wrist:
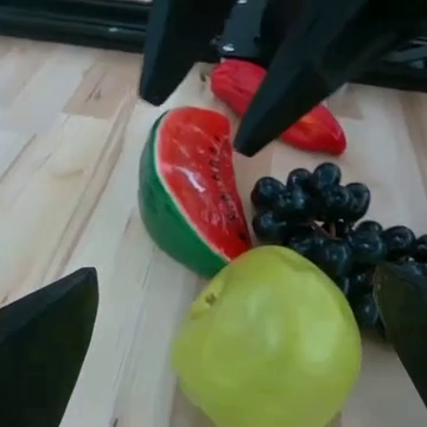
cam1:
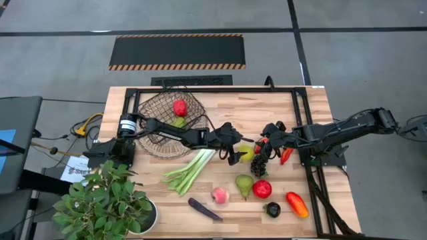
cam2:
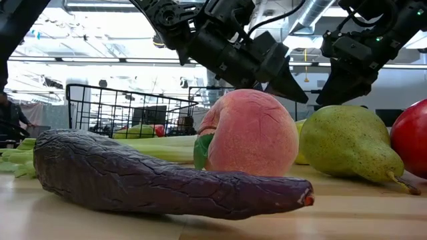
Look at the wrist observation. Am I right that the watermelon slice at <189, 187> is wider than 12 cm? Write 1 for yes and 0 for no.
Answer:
0
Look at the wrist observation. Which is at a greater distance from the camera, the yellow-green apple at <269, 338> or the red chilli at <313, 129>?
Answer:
red chilli
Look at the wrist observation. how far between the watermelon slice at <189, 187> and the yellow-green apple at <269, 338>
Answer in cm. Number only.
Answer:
11.3
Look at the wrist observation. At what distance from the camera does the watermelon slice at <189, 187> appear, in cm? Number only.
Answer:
22.3
